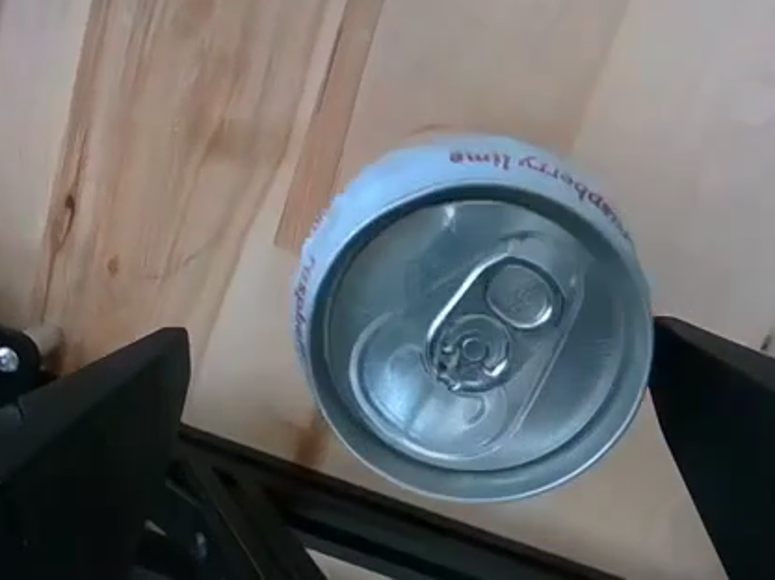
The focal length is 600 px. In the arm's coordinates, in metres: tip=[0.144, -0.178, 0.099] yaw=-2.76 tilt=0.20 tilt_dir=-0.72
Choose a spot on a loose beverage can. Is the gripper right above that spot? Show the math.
Loose beverage can: pixel (482, 342)
Going straight down, the gripper lands at: (403, 355)
Error right in the image: about 0.013 m
Error up in the image: about 0.006 m
Image right, in the arm's axes = (cos(yaw), sin(yaw)) = (cos(-2.76), sin(-2.76)) = (-0.928, -0.372)
Image up, in the arm's axes = (-sin(yaw), cos(yaw)) = (0.372, -0.928)
Move = error right * image right + error up * image up = 0.013 * (-0.928, -0.372) + 0.006 * (0.372, -0.928) = (-0.010, -0.010) m
Target = tip + move = (0.144, -0.178) + (-0.010, -0.010) = (0.134, -0.188) m
Length of the move = sqrt((-0.010)^2 + (-0.010)^2) = 0.014 m
Lined up (within 0.02 m)? 0.014 < 0.02, so yes
